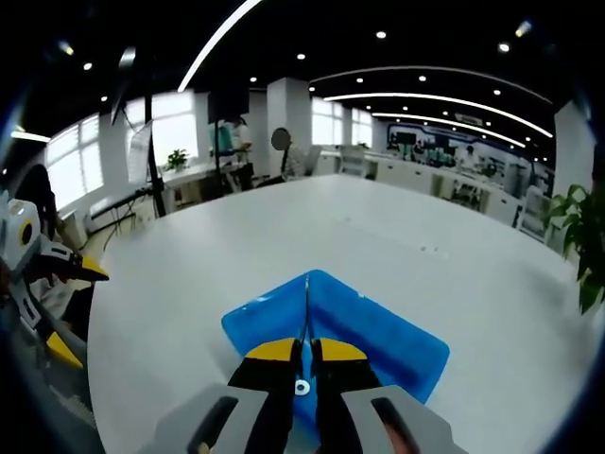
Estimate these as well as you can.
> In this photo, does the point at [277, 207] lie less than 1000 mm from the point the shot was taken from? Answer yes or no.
Yes
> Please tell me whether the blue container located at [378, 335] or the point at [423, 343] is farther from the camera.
The blue container located at [378, 335]
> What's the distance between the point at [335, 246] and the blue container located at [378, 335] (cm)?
22.0 cm
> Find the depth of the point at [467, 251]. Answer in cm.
34.2 cm
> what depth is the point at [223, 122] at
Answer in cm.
153.1 cm
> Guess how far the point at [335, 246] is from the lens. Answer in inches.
14.6 in
